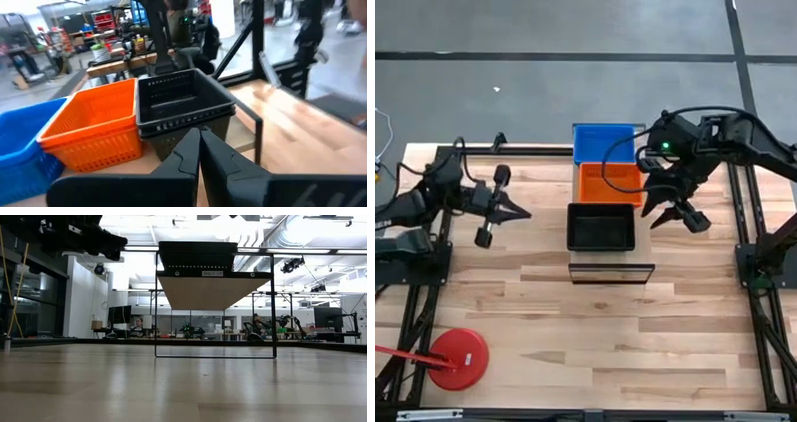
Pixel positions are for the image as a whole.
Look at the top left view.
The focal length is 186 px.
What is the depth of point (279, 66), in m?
0.792
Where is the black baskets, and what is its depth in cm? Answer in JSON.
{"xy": [183, 106], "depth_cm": 33.5}
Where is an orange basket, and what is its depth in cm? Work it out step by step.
Location: (95, 126)
Edges: (38, 142), (135, 119)
Apparent size = √((135 - 38)² + (142 - 119)²) = 100 px
Physical size ≈ 10.9 cm
Depth = focal length · physical size / apparent size = 186 · 10.9 / 100 = 20.3 cm
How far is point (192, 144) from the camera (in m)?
0.081
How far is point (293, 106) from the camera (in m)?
0.550
